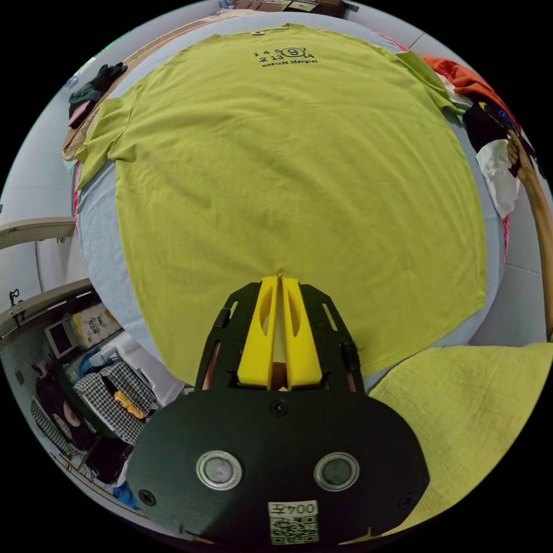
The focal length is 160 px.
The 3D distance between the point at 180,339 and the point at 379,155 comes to 11.9 inches.
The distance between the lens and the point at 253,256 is 5.7 inches.
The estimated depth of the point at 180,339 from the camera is 6.4 inches.
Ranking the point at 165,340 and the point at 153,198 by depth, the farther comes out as the point at 165,340.
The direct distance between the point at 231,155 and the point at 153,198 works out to 3.8 inches.
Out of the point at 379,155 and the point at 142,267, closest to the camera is the point at 379,155.
